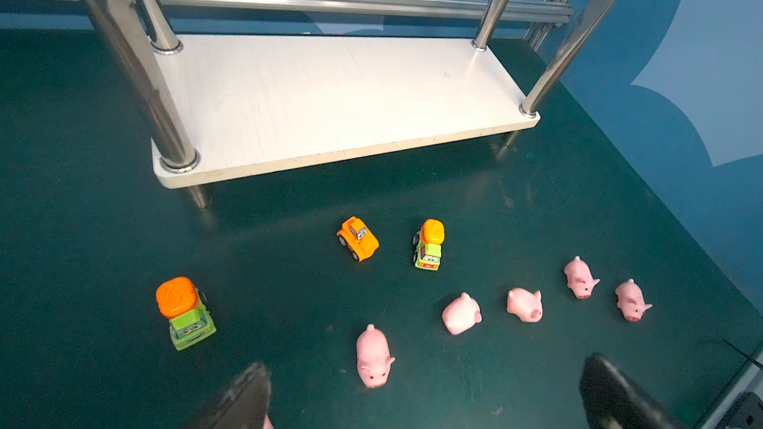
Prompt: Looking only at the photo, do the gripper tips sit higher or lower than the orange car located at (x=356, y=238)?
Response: lower

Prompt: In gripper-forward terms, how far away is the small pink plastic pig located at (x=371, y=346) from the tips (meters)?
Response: 0.139 m

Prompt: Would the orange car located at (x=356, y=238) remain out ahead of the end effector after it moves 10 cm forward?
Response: yes

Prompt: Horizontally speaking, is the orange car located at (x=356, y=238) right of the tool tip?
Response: no

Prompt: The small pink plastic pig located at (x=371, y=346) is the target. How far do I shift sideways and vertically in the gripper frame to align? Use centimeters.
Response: left: 4.5 cm, down: 16.2 cm

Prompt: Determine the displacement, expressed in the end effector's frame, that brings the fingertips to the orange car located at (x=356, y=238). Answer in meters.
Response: left: 0.070 m, down: 0.109 m, forward: 0.225 m

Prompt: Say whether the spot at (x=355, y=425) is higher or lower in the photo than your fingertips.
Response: lower

